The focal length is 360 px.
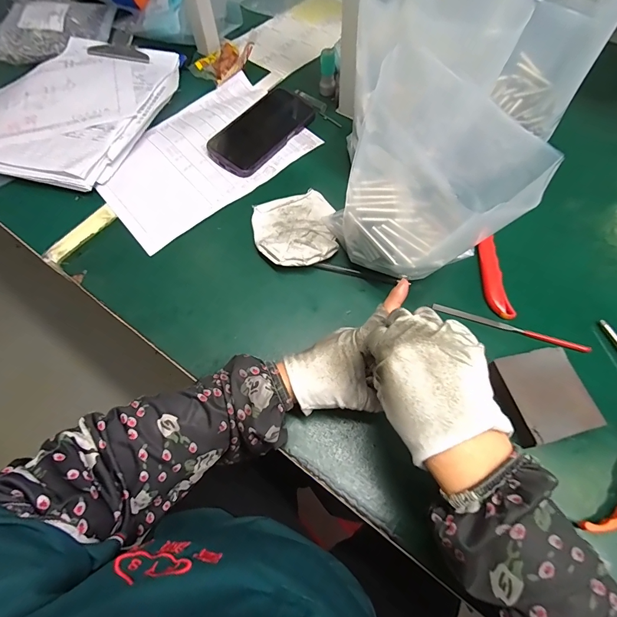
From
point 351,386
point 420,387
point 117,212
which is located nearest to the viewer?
point 420,387

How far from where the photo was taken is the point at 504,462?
0.210m

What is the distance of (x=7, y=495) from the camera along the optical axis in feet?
0.736

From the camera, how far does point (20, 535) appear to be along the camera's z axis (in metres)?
0.206

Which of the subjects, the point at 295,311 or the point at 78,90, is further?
the point at 78,90

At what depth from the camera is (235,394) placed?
0.982 ft

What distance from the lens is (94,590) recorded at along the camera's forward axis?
0.622 ft

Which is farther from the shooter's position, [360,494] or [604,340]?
[604,340]

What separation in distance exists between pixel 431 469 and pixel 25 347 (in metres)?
1.857

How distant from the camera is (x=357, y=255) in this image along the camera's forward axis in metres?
0.401

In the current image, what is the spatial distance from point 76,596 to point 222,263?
0.327 m

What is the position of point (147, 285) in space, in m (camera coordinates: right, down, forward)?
(-0.195, -0.028, 0.430)

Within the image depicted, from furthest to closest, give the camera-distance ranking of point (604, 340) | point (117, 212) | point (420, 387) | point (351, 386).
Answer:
point (117, 212)
point (604, 340)
point (351, 386)
point (420, 387)

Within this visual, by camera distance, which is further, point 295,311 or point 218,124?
point 218,124

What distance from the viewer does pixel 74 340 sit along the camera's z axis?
5.378 feet

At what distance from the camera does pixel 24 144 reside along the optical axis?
514mm

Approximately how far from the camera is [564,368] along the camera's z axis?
13.33 inches

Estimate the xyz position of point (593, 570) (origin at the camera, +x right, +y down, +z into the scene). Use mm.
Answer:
(152, 140, 190)

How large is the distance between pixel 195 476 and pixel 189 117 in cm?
51.5

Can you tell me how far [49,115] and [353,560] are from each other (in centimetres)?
78.8

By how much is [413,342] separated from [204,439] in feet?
0.614

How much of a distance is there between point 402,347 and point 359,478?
152 millimetres

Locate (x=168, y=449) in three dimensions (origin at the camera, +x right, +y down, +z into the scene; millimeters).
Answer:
(-112, 113, 284)
